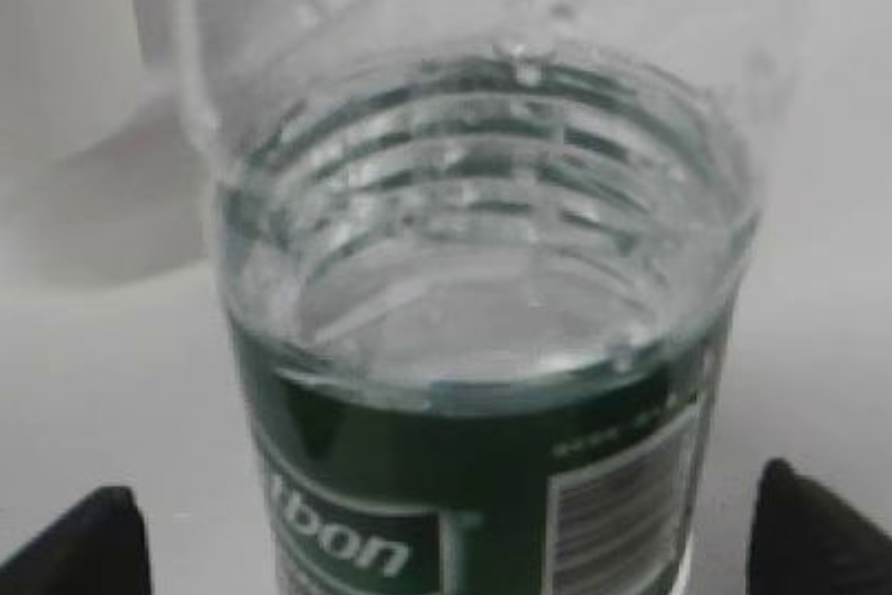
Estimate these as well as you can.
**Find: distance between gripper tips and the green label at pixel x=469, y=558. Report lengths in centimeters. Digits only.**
0.3

